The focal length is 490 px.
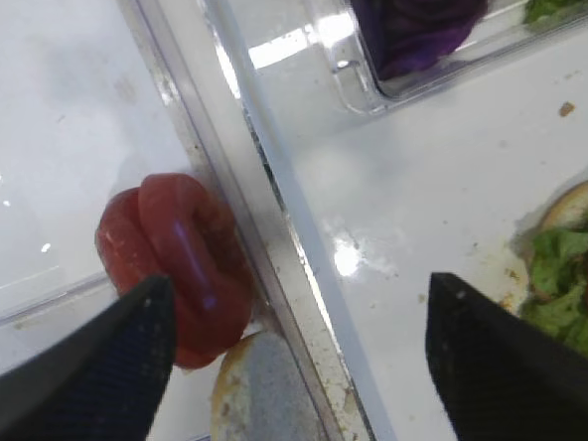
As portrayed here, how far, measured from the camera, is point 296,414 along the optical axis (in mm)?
221

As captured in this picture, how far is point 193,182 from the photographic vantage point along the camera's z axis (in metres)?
0.215

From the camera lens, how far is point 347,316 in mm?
250

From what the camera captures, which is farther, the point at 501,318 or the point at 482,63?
the point at 482,63

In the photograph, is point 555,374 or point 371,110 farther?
point 371,110

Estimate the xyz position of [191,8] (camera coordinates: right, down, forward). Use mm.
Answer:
(-46, -96, 217)

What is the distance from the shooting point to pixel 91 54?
0.732ft

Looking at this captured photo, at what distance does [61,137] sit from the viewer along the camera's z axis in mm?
232

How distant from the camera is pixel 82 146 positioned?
0.233 meters

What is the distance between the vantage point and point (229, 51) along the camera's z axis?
22.0cm

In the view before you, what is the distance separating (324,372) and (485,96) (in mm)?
159

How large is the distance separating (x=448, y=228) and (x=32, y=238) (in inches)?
8.06

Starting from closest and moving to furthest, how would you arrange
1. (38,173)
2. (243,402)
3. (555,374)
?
(555,374) < (243,402) < (38,173)

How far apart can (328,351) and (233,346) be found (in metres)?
0.068

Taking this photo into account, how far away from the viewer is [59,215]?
0.241 meters

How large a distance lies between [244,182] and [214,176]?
0.015m

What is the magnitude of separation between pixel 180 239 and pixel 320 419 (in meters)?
0.132

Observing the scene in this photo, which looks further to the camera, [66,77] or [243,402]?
[66,77]

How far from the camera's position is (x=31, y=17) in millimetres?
220

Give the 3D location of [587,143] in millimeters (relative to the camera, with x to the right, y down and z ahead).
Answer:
(138, -36, 227)

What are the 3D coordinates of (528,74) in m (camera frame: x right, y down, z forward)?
(0.107, -0.067, 0.220)

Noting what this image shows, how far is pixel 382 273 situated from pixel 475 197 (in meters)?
0.058

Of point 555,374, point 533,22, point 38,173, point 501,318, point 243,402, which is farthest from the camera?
point 38,173
